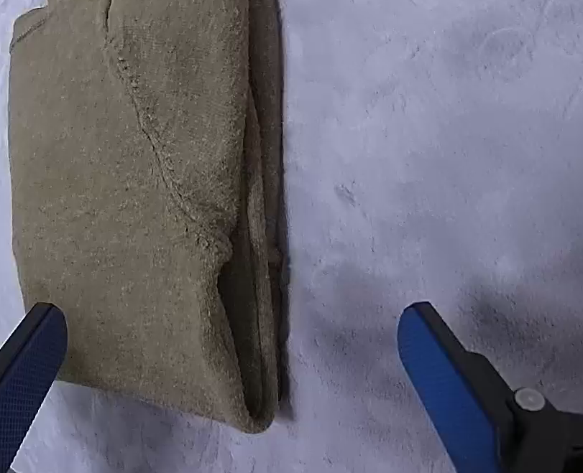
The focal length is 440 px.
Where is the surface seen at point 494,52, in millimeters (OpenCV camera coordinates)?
(79, -66, 144)

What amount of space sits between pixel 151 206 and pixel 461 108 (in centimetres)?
15.2

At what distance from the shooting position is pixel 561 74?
0.13 meters

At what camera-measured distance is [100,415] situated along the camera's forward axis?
1.033 feet

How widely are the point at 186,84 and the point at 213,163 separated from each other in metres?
0.04

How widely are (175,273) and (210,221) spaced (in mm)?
35

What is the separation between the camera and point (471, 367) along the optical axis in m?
0.09

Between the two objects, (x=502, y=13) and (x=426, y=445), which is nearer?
(x=502, y=13)

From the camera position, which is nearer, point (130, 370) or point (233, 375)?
point (233, 375)

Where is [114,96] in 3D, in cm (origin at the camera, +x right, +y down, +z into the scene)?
(-9.8, -7.7, 22.3)

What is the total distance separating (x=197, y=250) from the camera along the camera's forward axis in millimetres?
193

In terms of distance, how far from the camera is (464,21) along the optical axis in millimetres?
149

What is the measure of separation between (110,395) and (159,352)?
0.11m

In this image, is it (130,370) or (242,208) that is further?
(130,370)

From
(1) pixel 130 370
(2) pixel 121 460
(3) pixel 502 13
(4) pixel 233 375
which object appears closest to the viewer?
(3) pixel 502 13

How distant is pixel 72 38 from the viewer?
0.24 meters

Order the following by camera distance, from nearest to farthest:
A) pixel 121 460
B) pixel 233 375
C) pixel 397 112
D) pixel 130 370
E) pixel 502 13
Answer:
1. pixel 502 13
2. pixel 397 112
3. pixel 233 375
4. pixel 130 370
5. pixel 121 460

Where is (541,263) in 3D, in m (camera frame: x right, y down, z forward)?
(0.094, 0.012, 0.146)

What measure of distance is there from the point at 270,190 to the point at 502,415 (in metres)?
0.15

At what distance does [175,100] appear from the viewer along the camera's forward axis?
0.21m

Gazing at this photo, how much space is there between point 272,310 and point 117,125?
0.13 metres

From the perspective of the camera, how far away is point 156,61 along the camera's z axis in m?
0.21

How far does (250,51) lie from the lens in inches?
8.06
